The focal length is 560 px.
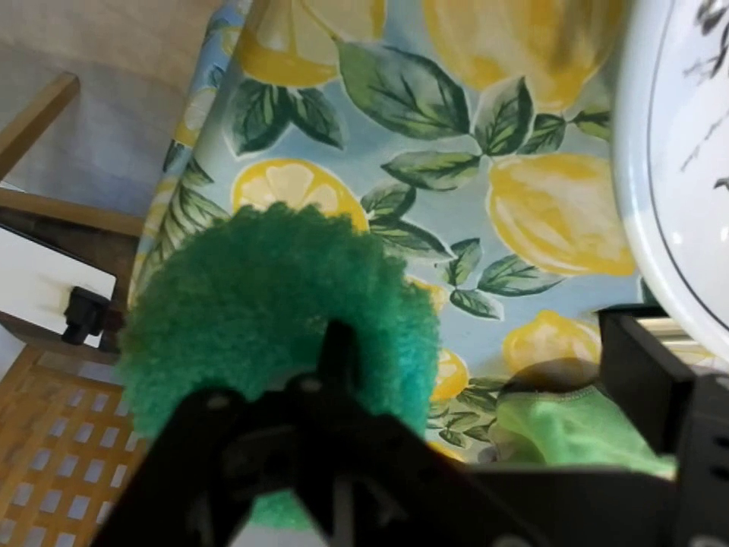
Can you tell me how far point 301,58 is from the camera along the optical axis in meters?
0.23

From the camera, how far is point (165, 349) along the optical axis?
0.514 feet

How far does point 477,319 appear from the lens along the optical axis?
33.2 cm

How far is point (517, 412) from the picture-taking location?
367 millimetres

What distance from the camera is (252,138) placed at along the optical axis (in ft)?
0.87

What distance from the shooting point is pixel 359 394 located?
15.6 cm

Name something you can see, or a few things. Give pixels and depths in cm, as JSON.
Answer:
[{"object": "green sponge", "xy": [270, 296], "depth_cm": 15.8}]

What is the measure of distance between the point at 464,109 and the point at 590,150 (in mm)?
56

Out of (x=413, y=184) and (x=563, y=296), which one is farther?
(x=563, y=296)

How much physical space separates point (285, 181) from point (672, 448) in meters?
0.21

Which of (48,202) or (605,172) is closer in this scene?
(605,172)

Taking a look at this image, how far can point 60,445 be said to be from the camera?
1.12m

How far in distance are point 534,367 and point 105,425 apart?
1049 millimetres

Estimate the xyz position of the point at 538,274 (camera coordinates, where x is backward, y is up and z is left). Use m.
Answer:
(-0.293, -0.001, -0.092)

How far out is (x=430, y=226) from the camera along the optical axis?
0.925ft

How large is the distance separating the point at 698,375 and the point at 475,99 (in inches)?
5.51

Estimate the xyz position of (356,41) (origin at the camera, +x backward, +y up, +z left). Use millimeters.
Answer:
(-216, 90, 3)

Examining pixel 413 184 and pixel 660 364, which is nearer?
pixel 660 364
